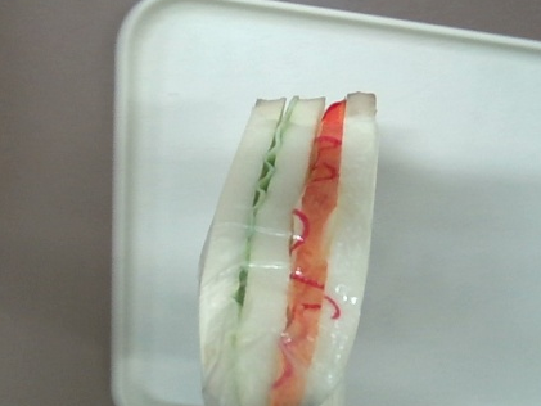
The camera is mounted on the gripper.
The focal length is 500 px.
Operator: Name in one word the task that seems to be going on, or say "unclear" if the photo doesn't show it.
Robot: unclear
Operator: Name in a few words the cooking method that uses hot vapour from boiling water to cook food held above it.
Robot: steaming
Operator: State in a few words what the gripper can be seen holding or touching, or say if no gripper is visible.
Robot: no gripper visible
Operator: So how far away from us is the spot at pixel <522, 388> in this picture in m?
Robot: 0.300 m
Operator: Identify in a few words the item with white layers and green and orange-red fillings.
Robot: a wrapped sandwich
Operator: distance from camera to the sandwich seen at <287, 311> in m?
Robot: 0.125 m
